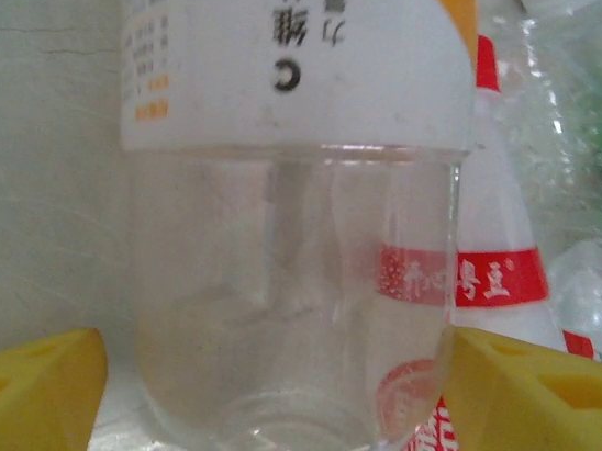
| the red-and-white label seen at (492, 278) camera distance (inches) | 4 |
